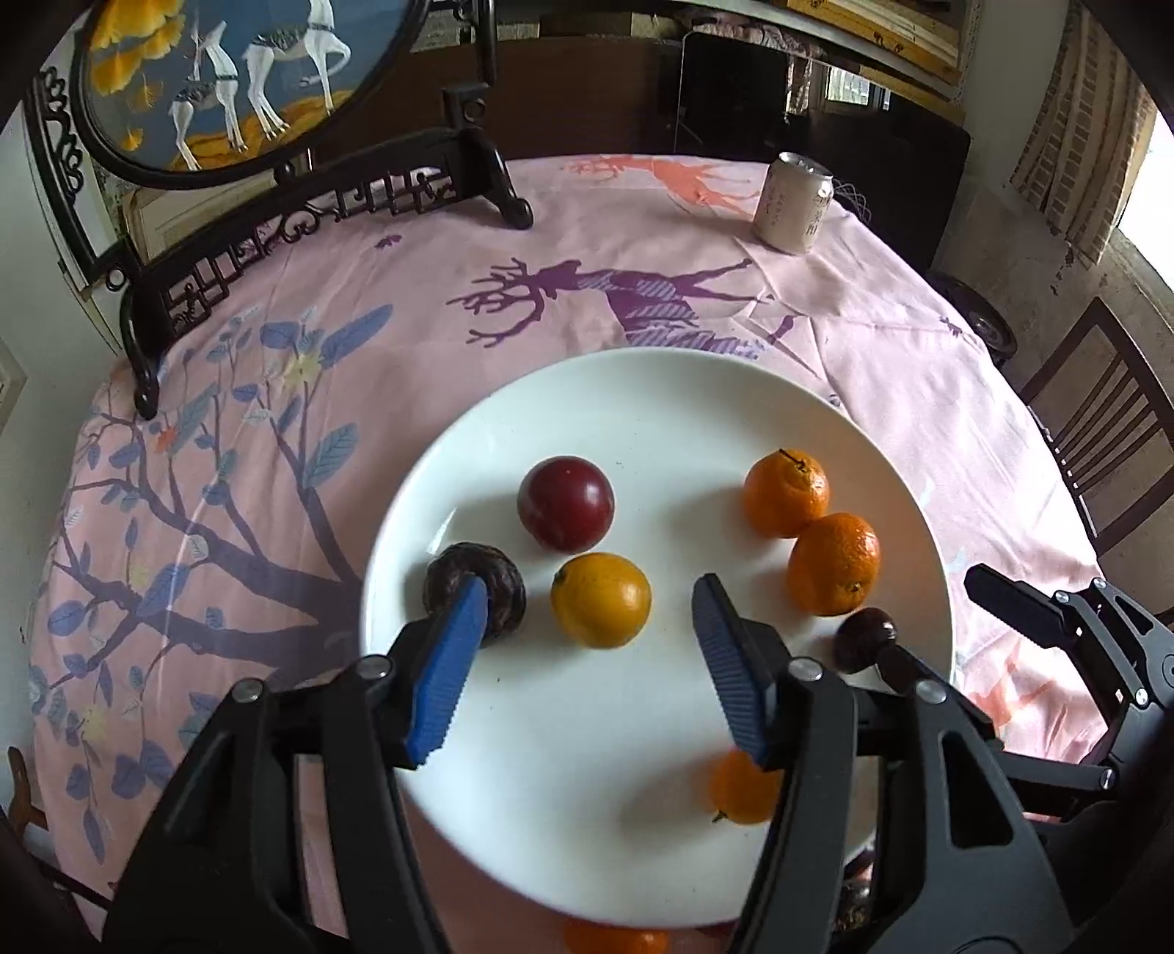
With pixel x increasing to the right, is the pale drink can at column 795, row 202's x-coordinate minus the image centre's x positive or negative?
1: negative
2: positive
2

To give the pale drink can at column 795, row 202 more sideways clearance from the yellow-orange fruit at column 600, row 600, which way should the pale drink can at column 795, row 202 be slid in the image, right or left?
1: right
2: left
1

